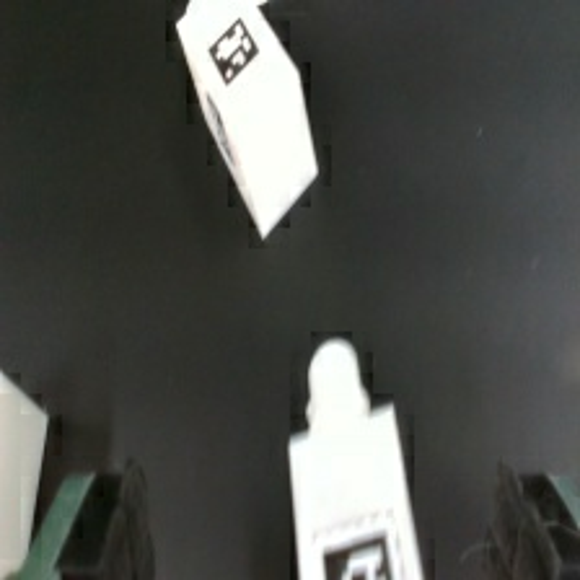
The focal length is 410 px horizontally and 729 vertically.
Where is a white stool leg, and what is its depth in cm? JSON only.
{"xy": [350, 482], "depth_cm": 13.5}
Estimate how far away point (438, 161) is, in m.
0.209
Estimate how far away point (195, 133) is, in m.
0.245
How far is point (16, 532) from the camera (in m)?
0.179
